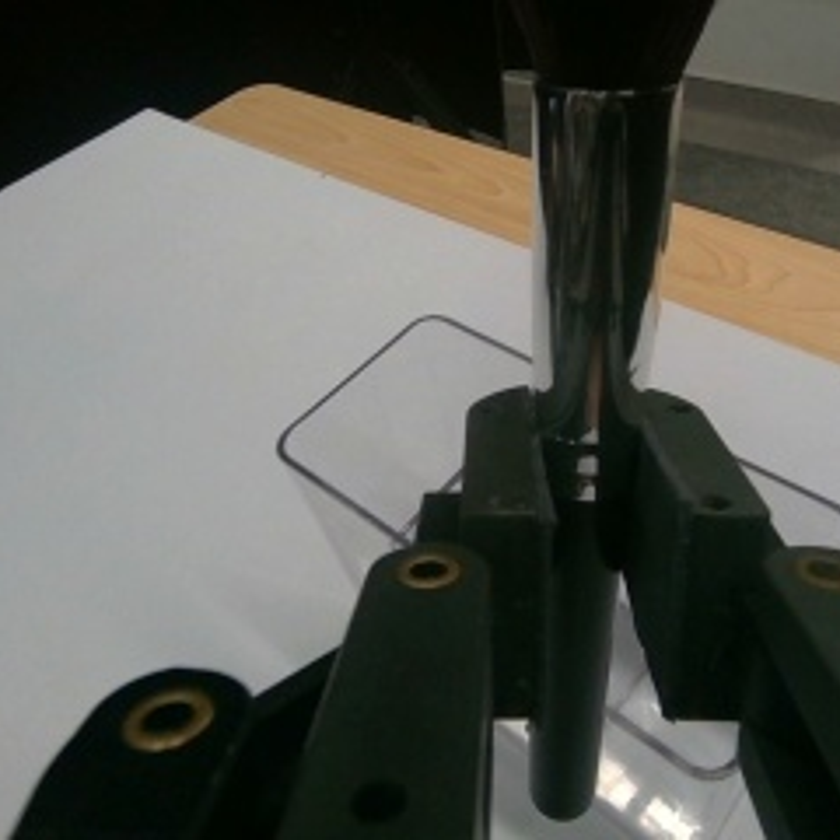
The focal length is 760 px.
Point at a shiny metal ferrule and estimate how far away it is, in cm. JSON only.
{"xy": [603, 131], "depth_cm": 7.4}
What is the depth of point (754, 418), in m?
0.306
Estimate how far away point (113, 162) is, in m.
0.513
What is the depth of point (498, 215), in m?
0.455
